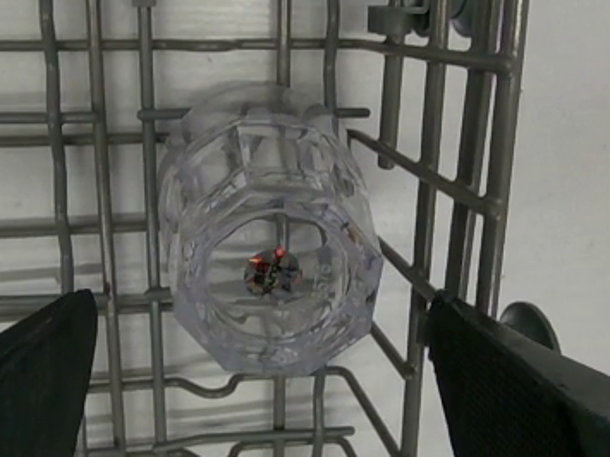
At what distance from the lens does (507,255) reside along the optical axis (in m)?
0.26

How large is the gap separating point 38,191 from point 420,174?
0.12m

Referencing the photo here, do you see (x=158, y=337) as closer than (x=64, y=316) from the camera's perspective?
No

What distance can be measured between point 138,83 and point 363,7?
75 millimetres

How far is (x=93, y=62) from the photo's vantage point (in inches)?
7.70

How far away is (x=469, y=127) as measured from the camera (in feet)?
0.50

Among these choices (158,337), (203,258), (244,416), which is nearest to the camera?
(203,258)

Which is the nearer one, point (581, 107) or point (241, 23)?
point (241, 23)

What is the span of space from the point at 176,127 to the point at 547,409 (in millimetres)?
147

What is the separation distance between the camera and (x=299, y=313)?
6.13 inches

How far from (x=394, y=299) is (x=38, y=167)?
132 millimetres

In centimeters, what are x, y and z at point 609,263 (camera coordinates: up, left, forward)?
(-1.4, -11.9, 27.3)

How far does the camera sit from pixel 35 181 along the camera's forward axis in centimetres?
20.5

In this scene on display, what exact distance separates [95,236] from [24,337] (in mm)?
111

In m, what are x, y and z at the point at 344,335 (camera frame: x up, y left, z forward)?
(-0.024, -0.009, 0.156)

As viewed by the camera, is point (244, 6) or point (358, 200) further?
point (244, 6)

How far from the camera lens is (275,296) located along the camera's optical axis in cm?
15.4

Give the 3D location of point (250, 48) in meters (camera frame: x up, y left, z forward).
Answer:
(0.056, 0.017, 0.208)

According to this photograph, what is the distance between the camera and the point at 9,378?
0.319 feet

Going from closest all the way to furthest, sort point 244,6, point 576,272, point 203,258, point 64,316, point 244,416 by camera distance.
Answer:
1. point 64,316
2. point 203,258
3. point 244,6
4. point 244,416
5. point 576,272

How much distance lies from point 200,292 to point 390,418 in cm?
14.6

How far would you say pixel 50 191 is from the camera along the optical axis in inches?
8.18

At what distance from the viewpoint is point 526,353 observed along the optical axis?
0.10 m
